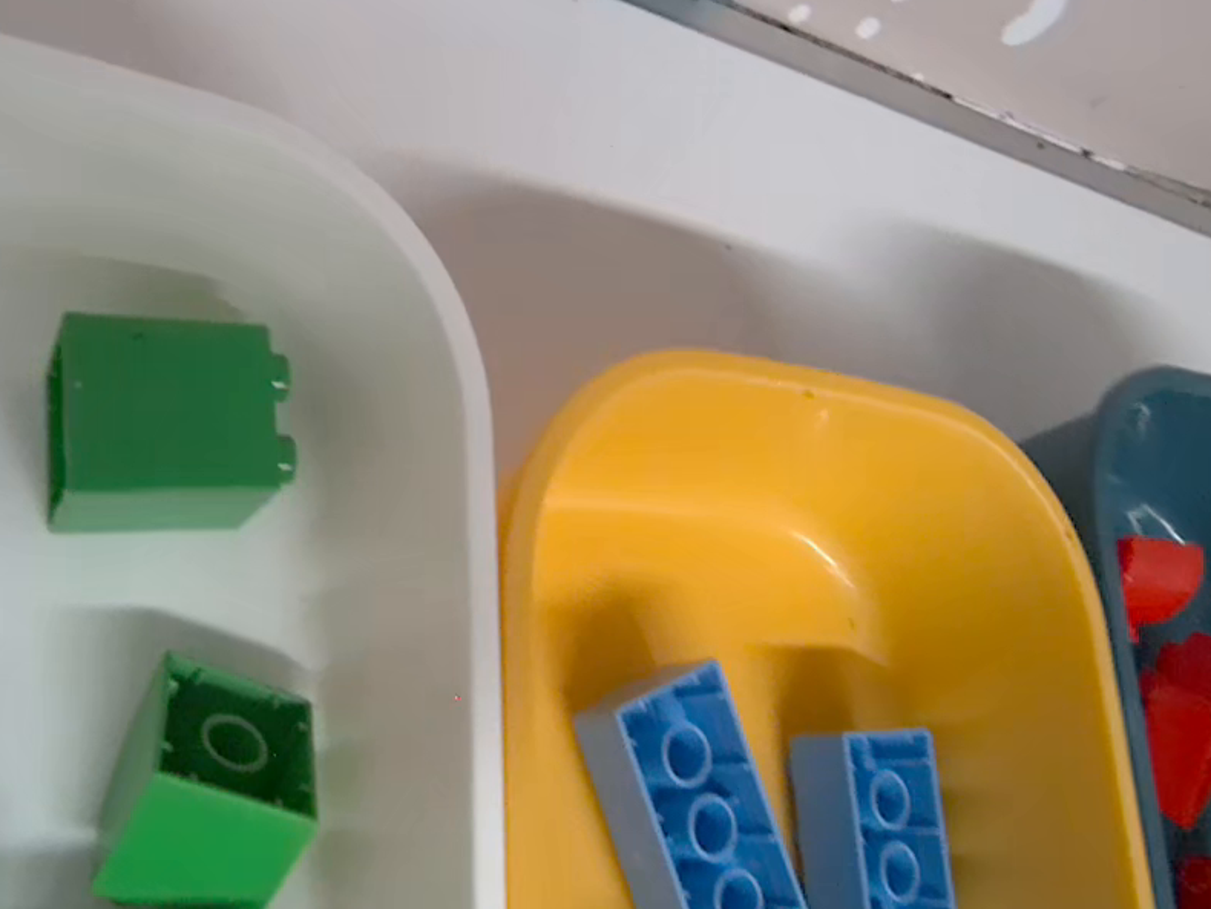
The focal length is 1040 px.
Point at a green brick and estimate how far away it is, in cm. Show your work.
Position in the image: (161, 390)
Edges: (48, 423), (277, 417)
Size in pixels = √((277 − 48)² + (423 − 417)²) = 229 px
Real size ≈ 4.1 cm
Depth = focal length × real size / size in pixels = 1040 × 4.1 / 229 = 18.6 cm
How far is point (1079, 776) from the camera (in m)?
0.244
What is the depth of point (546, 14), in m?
0.303
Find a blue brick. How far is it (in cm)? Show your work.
Position in the image: (693, 825)
Edges: (623, 870), (771, 815)
Size in pixels = √((771 − 623)² + (870 − 815)²) = 158 px
Real size ≈ 3.8 cm
Depth = focal length × real size / size in pixels = 1040 × 3.8 / 158 = 25.0 cm
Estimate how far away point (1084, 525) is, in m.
0.258
